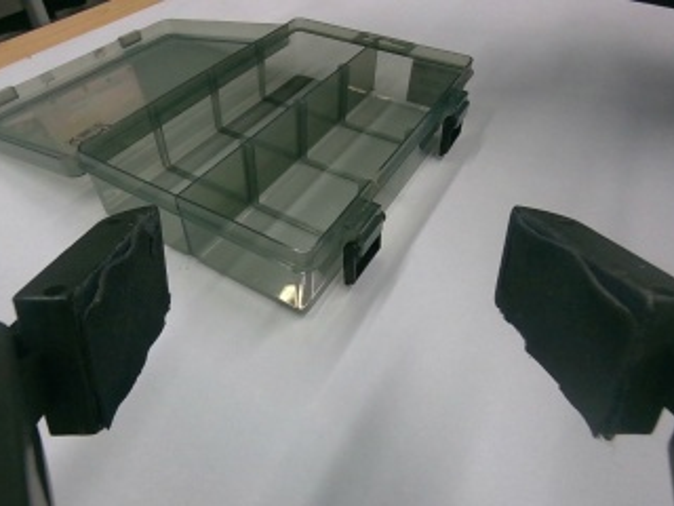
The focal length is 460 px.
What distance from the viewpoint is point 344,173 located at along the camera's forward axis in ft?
0.874

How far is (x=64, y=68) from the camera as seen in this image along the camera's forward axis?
0.327 meters

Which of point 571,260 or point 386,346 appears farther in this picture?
point 386,346

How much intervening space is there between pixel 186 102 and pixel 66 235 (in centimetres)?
10.0

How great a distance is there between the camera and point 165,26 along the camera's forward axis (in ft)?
1.323

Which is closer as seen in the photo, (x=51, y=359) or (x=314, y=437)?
(x=51, y=359)

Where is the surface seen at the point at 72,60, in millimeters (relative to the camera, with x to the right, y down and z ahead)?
(-203, -148, 335)

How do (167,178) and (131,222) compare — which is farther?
(167,178)

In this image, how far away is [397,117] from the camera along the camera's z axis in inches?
12.29

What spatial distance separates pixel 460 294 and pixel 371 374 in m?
0.059

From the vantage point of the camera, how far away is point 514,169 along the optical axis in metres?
0.280

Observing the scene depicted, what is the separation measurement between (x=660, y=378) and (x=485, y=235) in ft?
0.551

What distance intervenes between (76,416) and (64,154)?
0.692 ft

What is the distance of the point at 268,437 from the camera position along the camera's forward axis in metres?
0.161

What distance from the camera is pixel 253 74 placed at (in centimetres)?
30.3

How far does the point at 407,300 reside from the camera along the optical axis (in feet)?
0.679

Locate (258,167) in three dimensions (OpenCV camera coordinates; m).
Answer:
(-0.041, -0.044, 0.235)
